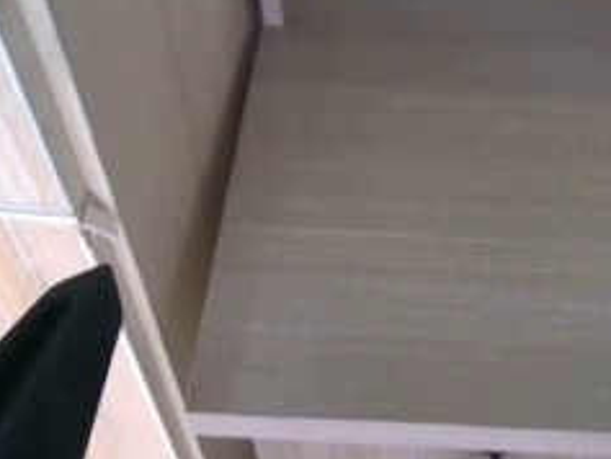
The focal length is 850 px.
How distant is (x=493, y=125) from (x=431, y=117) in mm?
42

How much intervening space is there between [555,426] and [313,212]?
0.197 meters

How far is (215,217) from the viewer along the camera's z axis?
0.589m

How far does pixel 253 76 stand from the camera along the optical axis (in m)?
0.618

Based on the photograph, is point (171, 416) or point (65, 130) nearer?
point (65, 130)

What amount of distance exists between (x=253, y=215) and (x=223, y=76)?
107 millimetres

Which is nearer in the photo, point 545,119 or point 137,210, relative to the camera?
point 137,210

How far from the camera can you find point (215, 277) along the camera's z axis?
50.6 centimetres

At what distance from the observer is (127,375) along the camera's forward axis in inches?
19.69

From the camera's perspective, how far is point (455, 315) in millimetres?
484

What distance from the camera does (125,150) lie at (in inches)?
16.42

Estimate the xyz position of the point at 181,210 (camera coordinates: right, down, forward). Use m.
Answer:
(-0.074, -0.010, 0.520)

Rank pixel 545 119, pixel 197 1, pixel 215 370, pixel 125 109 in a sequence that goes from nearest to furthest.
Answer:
1. pixel 125 109
2. pixel 215 370
3. pixel 197 1
4. pixel 545 119

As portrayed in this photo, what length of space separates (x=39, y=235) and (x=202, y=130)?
0.569 feet

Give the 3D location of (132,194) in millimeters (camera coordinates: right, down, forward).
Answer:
(-85, -16, 433)

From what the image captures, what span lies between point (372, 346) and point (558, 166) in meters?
0.185

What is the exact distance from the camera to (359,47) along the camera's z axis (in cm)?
63.6

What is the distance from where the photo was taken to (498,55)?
2.061 ft

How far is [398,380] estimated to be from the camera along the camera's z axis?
0.458 metres

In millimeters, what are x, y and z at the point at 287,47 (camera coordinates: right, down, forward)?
(-14, -128, 637)

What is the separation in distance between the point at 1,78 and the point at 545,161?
352 millimetres

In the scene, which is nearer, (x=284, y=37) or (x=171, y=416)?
(x=171, y=416)

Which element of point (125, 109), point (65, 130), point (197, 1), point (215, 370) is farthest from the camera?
point (197, 1)
